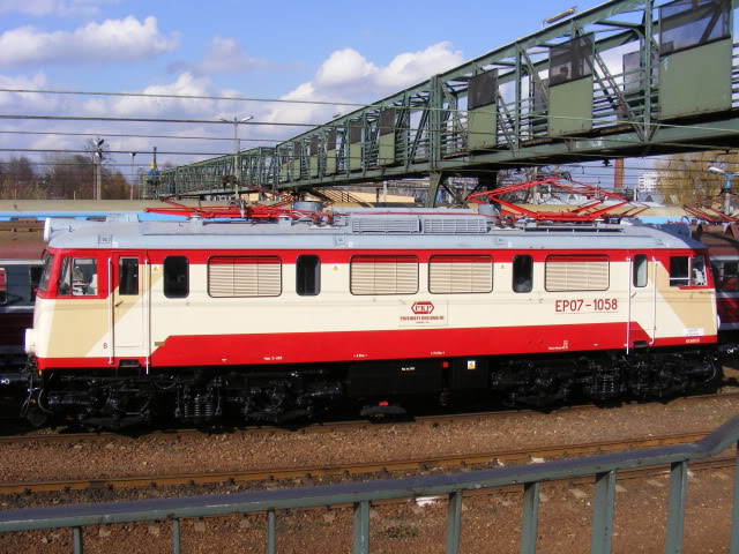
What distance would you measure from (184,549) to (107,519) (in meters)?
5.09

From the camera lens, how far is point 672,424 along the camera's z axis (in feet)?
42.8

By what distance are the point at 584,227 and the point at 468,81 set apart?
728 cm

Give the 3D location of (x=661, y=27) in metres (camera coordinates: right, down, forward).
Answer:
(5.51, -4.72, 13.25)

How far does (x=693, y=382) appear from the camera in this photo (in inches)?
573

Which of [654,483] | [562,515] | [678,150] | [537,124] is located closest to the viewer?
[562,515]

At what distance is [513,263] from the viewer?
12.4 m

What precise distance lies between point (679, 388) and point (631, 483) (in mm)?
5374

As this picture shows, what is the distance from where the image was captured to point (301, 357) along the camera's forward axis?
11.6 metres

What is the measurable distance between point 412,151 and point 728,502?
1480 centimetres

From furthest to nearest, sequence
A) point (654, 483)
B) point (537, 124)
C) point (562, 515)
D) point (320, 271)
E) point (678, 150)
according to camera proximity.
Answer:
point (537, 124), point (678, 150), point (320, 271), point (654, 483), point (562, 515)

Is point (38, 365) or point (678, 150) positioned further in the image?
point (678, 150)

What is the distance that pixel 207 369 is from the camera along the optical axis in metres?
11.6

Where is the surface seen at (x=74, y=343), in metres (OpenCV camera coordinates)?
(-4.54, 1.02, 10.80)

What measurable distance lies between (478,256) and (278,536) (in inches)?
250

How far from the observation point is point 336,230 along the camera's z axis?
11859mm

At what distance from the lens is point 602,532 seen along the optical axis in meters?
3.66

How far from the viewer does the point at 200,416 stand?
1154 centimetres

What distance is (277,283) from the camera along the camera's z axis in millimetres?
11438

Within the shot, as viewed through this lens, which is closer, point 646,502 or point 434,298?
point 646,502

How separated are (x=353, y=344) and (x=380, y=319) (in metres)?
0.62

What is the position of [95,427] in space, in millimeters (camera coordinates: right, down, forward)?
(-4588, 2521, 11734)

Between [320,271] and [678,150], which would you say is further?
[678,150]
